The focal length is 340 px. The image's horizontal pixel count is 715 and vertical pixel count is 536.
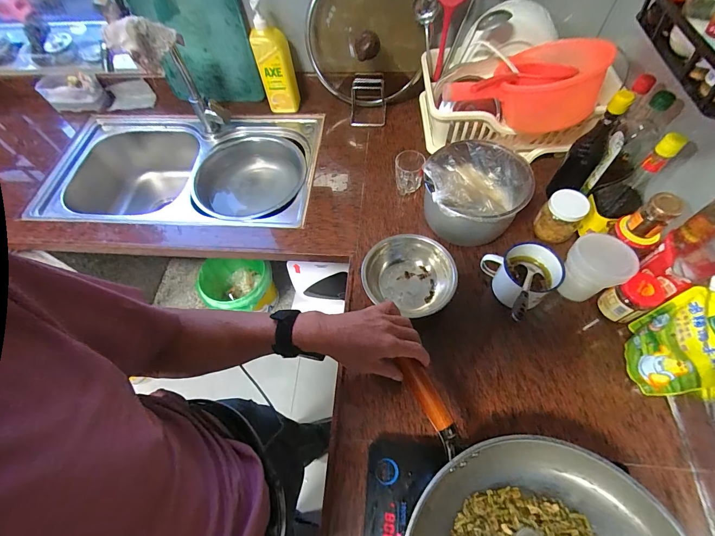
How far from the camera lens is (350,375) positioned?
621 millimetres

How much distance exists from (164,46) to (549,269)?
974 millimetres

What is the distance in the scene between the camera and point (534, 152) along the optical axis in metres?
0.84

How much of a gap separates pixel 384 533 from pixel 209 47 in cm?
117.5

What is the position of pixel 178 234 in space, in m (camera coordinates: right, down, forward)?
(-0.437, -0.082, 0.830)

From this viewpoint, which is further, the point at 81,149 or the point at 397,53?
the point at 81,149

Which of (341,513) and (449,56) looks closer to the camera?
(341,513)

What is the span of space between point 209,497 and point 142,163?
112.0cm

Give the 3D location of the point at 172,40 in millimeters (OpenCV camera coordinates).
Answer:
(-435, -536, 799)

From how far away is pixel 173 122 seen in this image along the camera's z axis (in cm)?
103.4

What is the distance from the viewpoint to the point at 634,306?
1.960 feet

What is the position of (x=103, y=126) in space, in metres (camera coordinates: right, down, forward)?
(-0.793, -0.441, 1.060)

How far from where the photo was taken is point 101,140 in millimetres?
1075

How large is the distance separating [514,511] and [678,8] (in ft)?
2.44

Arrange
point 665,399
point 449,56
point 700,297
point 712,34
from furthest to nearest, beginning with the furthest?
1. point 449,56
2. point 665,399
3. point 700,297
4. point 712,34

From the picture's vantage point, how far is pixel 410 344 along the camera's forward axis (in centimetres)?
45.8

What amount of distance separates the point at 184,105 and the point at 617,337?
1306 mm

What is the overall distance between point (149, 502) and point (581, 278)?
0.69m

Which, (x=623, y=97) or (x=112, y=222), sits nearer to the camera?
(x=623, y=97)

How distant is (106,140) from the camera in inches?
42.10

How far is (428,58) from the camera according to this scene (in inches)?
34.05

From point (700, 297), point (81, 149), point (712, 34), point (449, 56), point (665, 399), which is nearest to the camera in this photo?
point (712, 34)

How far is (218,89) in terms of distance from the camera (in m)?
1.06
